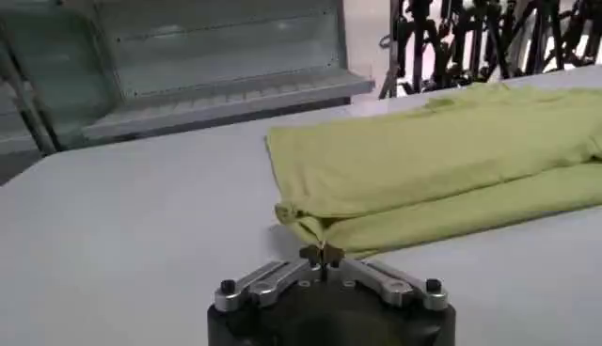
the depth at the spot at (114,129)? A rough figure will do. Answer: 0.92 metres
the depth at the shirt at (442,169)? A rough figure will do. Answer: 0.31 metres
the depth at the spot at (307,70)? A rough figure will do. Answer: 1.26 metres
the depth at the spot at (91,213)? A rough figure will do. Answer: 0.32 metres
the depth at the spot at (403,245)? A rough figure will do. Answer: 0.23 metres
